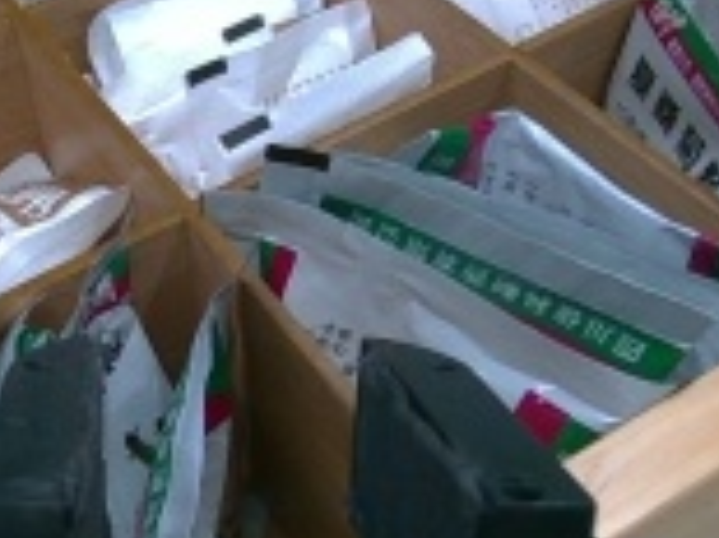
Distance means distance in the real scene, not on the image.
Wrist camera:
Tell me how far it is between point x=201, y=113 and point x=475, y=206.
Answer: ~6.5 cm
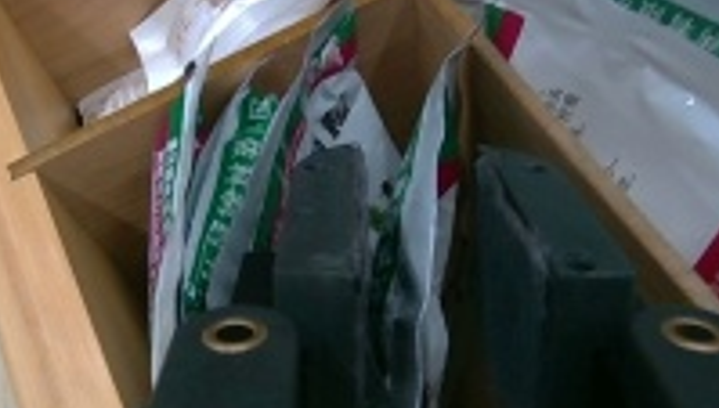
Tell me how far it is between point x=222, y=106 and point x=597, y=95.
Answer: ~6.1 cm
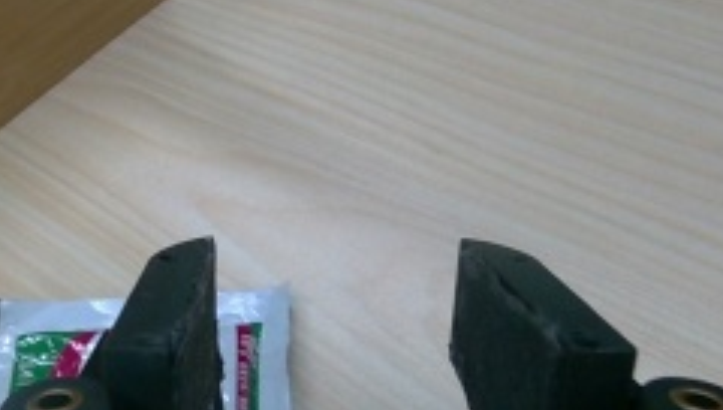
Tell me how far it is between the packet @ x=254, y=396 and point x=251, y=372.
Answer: ~0.7 cm
